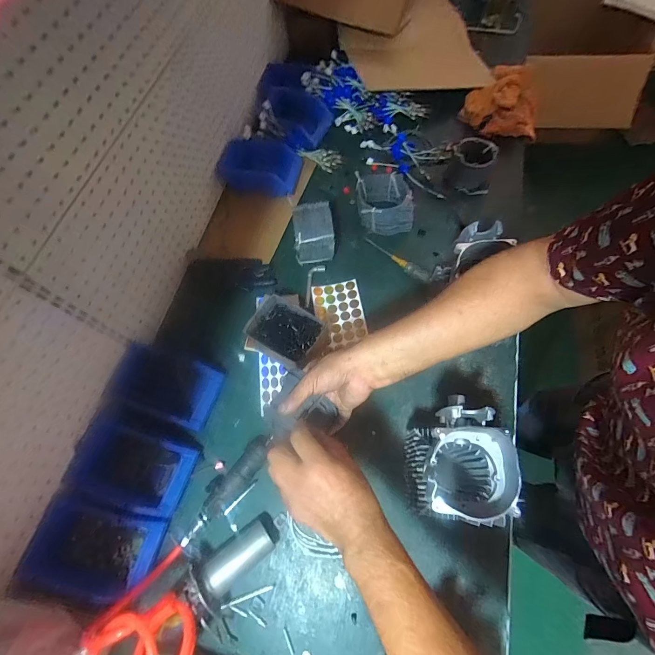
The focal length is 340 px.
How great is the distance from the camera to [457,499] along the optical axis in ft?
1.53

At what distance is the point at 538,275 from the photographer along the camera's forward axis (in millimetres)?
357

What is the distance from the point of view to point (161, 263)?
2.299ft

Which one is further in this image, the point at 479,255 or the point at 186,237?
the point at 186,237

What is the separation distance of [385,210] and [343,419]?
0.50 meters

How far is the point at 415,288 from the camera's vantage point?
0.74m

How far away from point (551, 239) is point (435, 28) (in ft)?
3.73

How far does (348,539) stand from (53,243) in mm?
541

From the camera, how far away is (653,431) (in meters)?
0.24

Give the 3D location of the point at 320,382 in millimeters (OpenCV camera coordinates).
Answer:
(-9, 70, 435)

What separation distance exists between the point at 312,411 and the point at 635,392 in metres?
0.34

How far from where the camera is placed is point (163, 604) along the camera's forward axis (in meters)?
0.48

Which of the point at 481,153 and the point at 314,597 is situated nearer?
the point at 314,597

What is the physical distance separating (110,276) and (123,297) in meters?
0.05

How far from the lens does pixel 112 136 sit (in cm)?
52.4

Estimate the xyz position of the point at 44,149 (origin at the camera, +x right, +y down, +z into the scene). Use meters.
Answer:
(-0.367, -0.231, 0.439)

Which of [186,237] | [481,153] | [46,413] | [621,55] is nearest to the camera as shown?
[46,413]

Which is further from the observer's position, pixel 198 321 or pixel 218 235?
pixel 218 235

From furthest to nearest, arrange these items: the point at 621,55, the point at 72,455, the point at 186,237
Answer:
1. the point at 621,55
2. the point at 186,237
3. the point at 72,455

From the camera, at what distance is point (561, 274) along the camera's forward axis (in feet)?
1.09

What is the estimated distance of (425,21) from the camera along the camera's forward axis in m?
1.07

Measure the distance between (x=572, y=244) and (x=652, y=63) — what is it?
2137 mm

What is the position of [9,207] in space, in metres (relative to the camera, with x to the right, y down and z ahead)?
(-0.388, -0.147, 0.413)
